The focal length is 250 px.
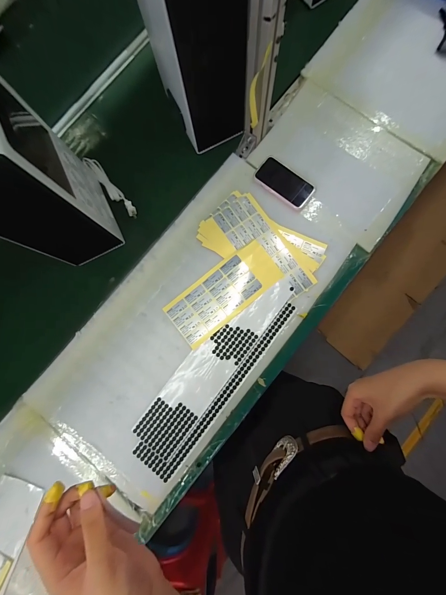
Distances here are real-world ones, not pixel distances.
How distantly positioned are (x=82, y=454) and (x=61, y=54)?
123.9cm

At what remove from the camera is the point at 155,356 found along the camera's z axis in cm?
60.3

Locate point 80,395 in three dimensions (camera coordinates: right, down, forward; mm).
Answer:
(-334, 231, 597)

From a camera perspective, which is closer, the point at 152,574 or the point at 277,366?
the point at 152,574

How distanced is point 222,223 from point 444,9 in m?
0.83

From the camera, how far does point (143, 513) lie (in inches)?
22.13

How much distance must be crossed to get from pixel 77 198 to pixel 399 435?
159.8 centimetres

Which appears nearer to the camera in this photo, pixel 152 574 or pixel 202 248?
pixel 152 574

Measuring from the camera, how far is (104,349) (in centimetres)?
60.8

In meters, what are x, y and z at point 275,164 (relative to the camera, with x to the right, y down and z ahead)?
(0.132, -0.335, 0.641)

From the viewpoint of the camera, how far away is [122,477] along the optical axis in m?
0.58

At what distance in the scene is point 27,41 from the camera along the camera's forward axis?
2.559 ft

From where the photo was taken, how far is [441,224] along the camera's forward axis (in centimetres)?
133.6

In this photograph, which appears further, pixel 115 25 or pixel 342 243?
pixel 115 25

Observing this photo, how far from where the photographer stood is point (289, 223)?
637 mm

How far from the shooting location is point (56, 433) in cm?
58.5

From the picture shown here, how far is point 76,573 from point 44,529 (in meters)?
0.04

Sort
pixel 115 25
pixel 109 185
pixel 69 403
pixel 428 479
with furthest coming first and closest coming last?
pixel 428 479 → pixel 115 25 → pixel 109 185 → pixel 69 403

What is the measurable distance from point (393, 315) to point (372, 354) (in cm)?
21.4

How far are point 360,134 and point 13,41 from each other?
1032mm

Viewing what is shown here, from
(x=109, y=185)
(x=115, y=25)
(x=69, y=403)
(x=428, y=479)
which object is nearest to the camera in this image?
(x=69, y=403)

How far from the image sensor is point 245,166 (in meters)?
0.65

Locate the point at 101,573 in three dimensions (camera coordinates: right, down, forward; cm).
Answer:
(-10.2, 23.2, 21.3)
